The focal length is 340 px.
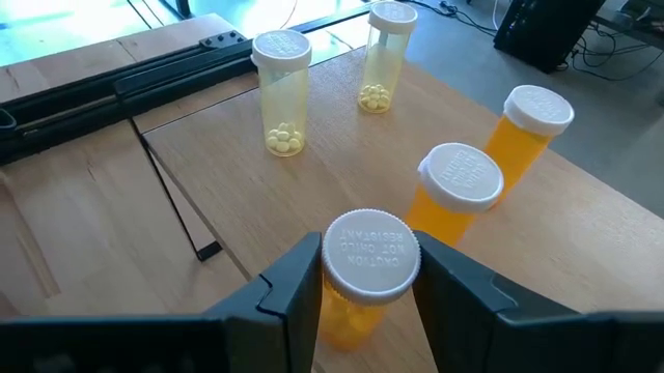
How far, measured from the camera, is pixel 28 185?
0.325 meters

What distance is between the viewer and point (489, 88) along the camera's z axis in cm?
202.6

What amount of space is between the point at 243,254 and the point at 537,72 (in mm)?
2601

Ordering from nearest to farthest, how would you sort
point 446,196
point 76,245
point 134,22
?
point 446,196
point 76,245
point 134,22

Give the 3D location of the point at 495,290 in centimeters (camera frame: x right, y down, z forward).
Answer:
(3.1, 2.1, 6.7)

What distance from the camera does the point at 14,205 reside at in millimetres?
310

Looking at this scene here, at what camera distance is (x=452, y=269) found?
7.6cm

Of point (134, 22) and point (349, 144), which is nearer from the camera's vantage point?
point (349, 144)

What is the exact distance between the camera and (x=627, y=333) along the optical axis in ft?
0.118

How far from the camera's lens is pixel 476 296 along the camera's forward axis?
6.5 centimetres

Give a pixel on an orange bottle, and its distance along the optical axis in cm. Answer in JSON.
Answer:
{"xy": [362, 275], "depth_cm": 8.5}

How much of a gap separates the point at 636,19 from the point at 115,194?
318.7cm

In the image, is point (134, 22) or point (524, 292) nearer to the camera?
point (524, 292)

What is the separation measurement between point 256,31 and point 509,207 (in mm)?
2348

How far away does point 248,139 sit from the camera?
19.4 cm

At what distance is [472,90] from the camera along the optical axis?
199.1 centimetres

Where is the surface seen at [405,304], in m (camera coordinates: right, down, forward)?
(0.029, 0.050, 0.143)
